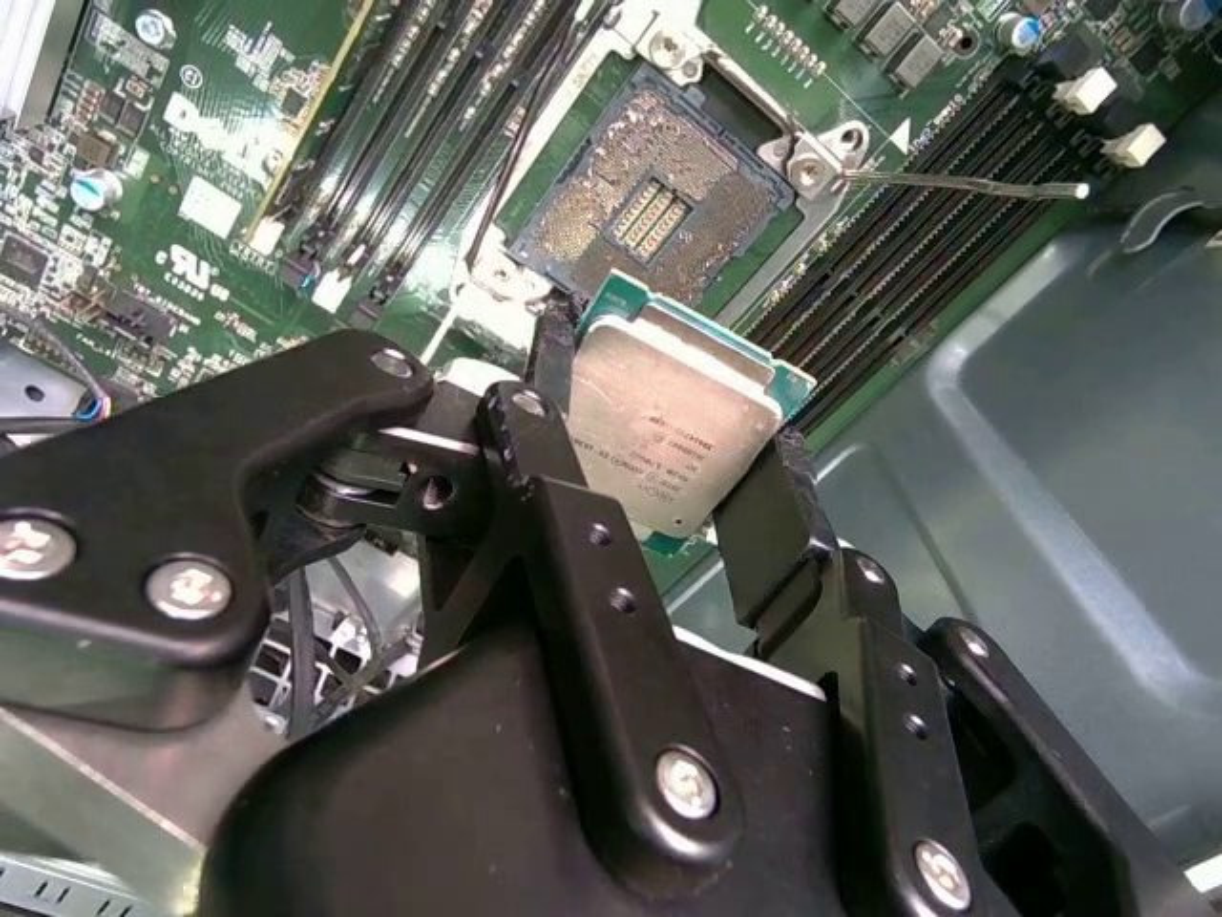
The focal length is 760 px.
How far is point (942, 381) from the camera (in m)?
0.22
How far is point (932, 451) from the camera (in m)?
0.20
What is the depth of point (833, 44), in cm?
17.9
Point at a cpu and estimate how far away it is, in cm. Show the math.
Position in the image: (659, 411)
Edge pixels: (573, 362), (745, 469)
Span in the image = sqrt((745 - 573)^2 + (469 - 362)^2) = 203 px
True span: about 4.1 cm
Distance = focal length * true span / span in the image = 760 * 4.1 / 203 = 15.3 cm
